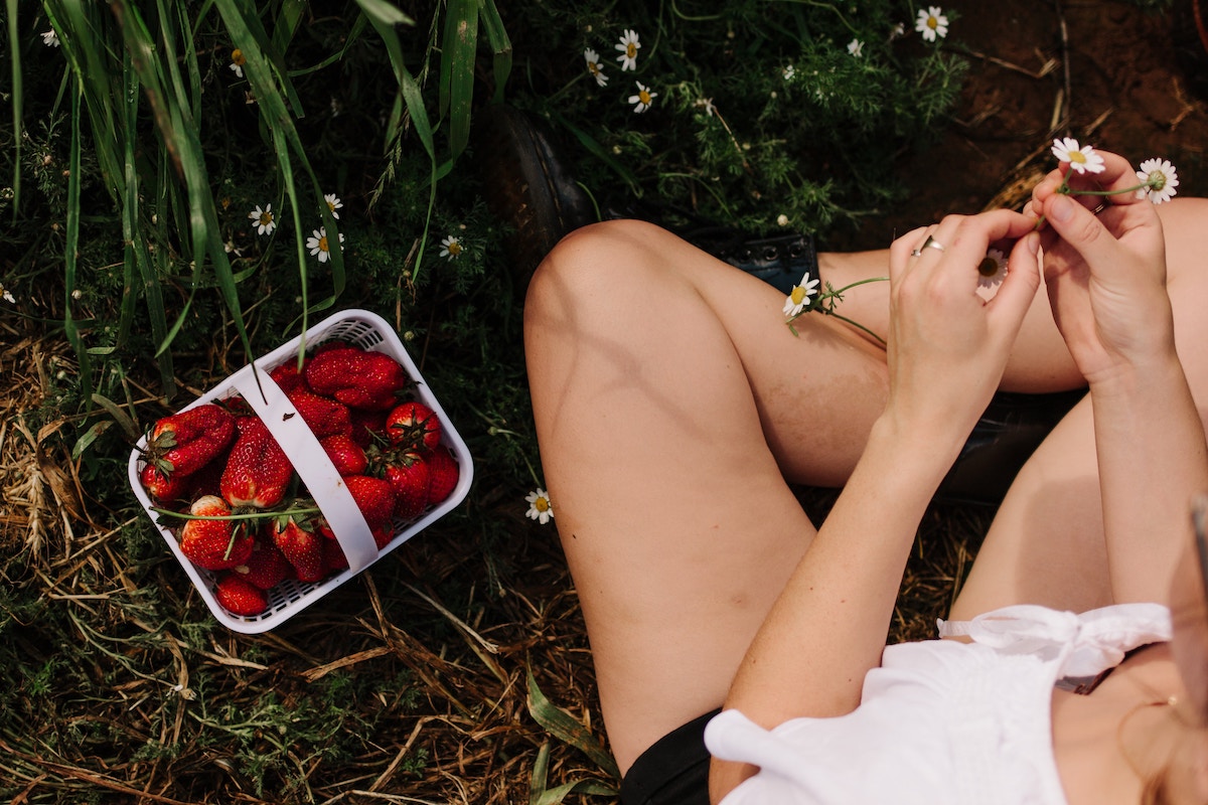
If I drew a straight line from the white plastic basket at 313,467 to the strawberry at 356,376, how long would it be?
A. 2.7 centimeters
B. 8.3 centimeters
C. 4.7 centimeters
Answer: B. 8.3 centimeters
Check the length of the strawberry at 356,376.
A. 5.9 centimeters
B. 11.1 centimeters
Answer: A. 5.9 centimeters
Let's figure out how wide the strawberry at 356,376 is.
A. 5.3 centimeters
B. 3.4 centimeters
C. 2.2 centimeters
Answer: B. 3.4 centimeters
